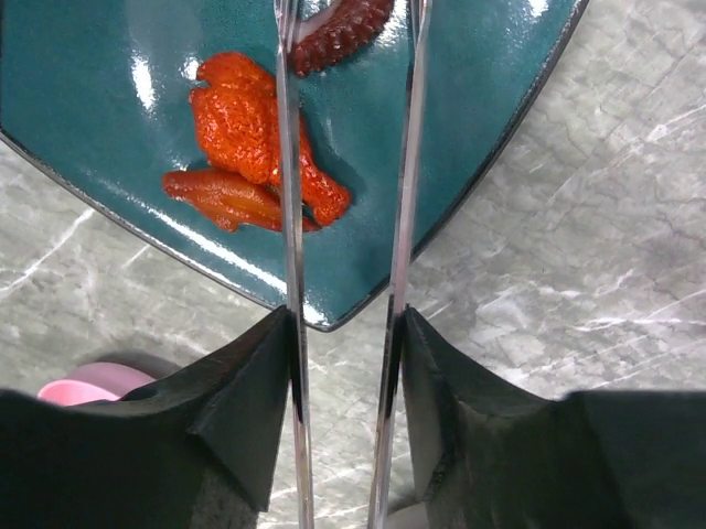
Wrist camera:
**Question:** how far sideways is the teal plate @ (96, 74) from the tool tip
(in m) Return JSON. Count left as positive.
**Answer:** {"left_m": 0.098}

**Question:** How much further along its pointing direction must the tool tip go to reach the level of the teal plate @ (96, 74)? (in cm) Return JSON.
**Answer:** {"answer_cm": 8.1}

